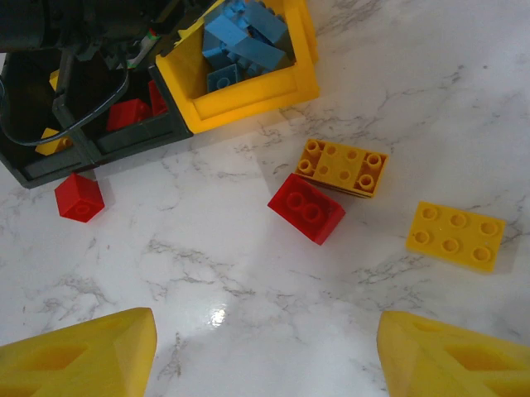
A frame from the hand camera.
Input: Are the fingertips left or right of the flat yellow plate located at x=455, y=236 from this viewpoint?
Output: left
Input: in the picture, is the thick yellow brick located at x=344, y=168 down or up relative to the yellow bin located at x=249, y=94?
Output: down
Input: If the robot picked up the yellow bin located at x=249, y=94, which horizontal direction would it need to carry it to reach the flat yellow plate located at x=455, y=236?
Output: right
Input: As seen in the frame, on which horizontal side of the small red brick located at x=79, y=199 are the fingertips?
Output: right
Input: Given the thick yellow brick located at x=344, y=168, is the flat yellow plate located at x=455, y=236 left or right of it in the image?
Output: right
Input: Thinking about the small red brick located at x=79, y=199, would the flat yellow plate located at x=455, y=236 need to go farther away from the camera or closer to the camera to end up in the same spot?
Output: farther
